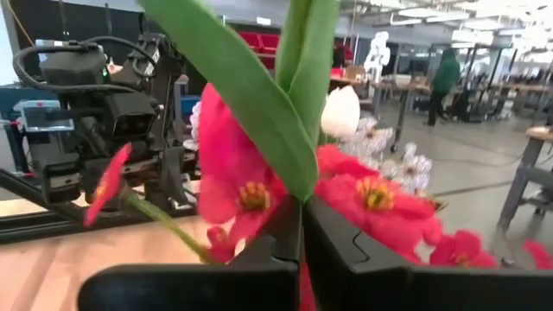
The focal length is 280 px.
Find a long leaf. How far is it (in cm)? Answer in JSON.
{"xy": [210, 44], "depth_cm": 8.9}
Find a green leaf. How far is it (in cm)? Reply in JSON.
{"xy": [312, 78], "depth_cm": 10.3}
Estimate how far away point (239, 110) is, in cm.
9.6
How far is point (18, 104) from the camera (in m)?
1.985
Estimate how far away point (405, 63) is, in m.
5.011
